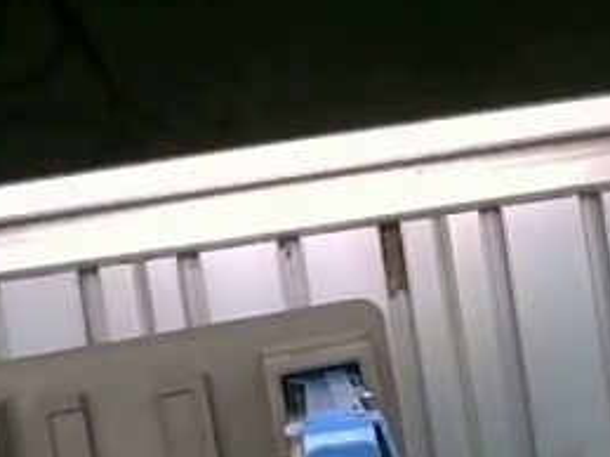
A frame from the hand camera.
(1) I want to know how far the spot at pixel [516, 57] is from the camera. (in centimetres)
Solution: 120.7 cm
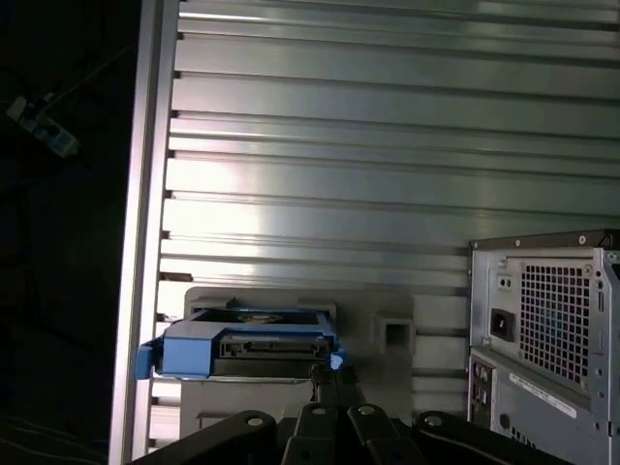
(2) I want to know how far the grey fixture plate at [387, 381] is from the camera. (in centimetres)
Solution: 36.3 cm
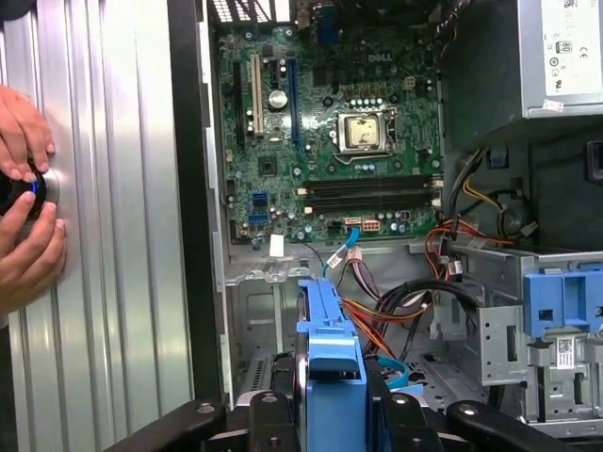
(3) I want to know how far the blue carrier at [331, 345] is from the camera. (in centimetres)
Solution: 13.6 cm
